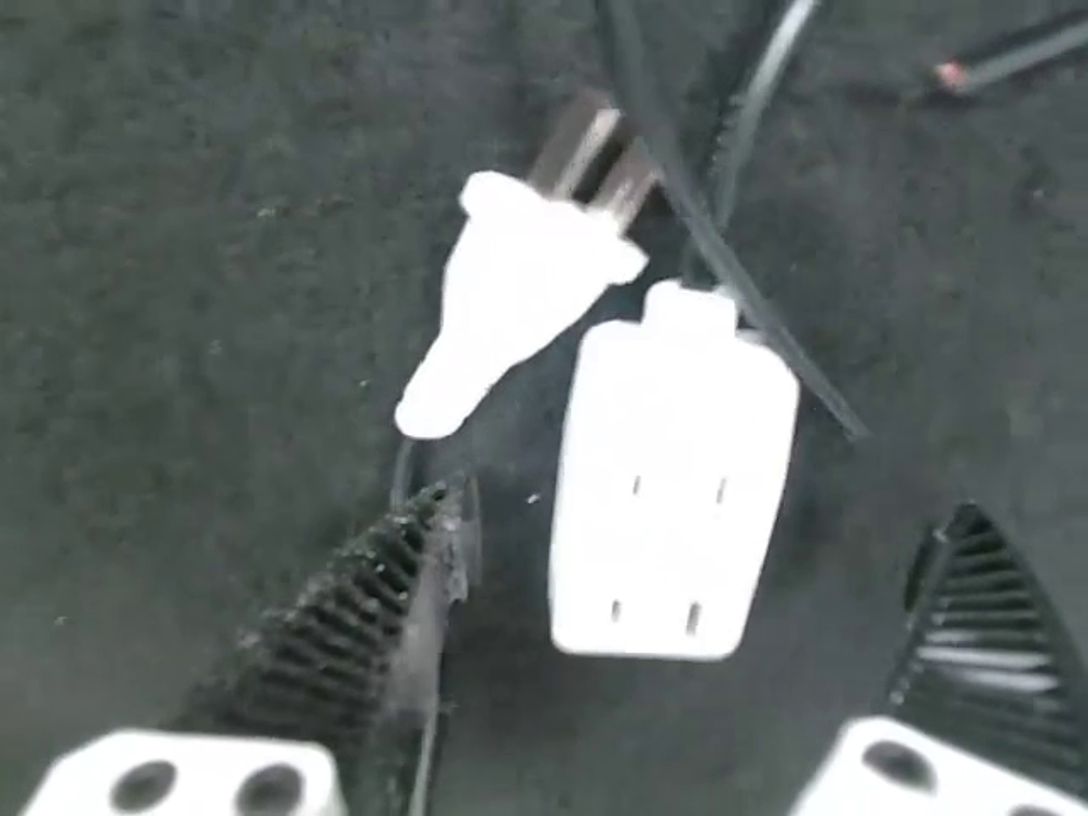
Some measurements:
Along its longest axis, how long is the white plug near column 682, row 412? Use cm.

5.5 centimetres.

Give me the width of the white plug near column 682, row 412, please. Use cm.

3.2 centimetres.

